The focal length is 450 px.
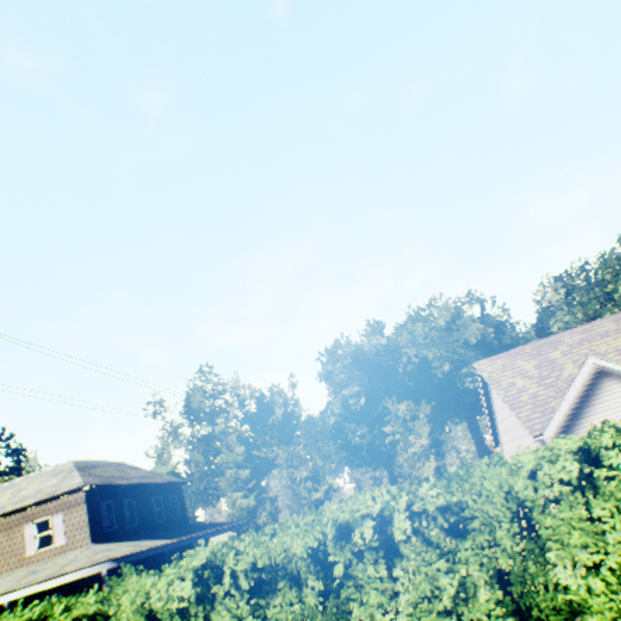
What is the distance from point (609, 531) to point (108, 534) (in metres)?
24.2

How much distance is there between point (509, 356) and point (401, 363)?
3564cm

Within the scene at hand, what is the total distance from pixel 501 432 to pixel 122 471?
23486 mm

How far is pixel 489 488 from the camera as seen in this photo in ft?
24.9

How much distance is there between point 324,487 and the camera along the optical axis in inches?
1799

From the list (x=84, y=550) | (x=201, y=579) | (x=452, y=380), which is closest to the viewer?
(x=201, y=579)

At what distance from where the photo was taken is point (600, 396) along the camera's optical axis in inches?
659

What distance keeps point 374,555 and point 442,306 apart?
6006 cm

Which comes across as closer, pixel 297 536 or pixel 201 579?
pixel 201 579

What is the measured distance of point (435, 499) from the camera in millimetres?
7977

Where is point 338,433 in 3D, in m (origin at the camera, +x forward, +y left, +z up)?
(55.57, -3.65, -16.10)

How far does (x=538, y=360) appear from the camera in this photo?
69.3 feet

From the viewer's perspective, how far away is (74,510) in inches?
899

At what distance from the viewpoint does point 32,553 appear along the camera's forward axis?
22.5 m

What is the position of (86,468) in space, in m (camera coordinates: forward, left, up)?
(25.94, 13.14, -9.51)

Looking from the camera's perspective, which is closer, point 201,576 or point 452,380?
point 201,576

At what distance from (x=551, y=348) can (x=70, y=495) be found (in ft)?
84.9

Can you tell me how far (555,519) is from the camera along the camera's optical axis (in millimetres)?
7439

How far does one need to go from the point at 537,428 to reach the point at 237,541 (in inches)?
495

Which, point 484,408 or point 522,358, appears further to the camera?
point 484,408

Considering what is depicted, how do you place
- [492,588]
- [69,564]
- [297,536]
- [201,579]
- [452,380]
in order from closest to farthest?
[492,588]
[201,579]
[297,536]
[69,564]
[452,380]

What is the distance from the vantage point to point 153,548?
21.5 m

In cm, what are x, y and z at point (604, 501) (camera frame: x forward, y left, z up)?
(738, -516, -338)
